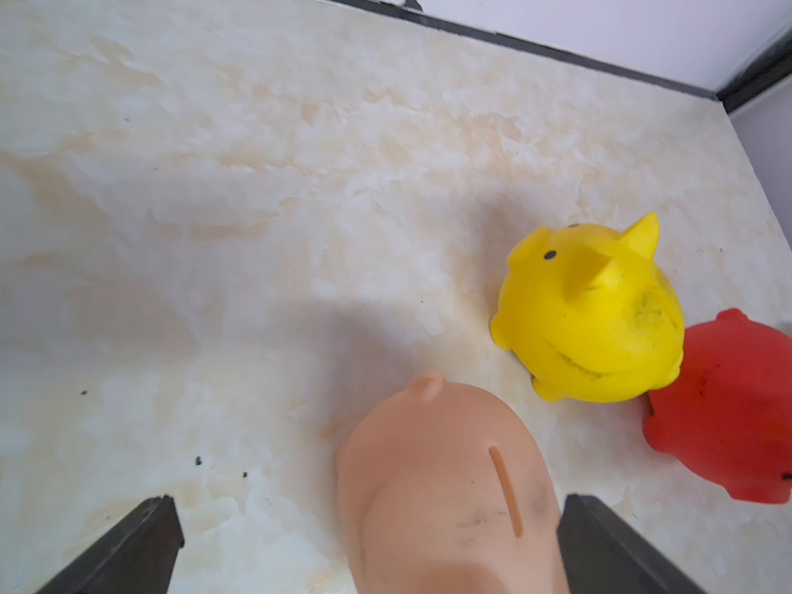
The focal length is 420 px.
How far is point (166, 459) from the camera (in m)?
0.216
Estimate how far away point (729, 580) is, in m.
0.330
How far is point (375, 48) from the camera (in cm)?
37.6
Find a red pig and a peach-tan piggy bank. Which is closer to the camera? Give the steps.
Red pig: pixel (748, 420), depth ~ 27.6 cm
Peach-tan piggy bank: pixel (446, 496), depth ~ 16.5 cm
Compare the depths: 16.5 < 27.6
Closer: peach-tan piggy bank
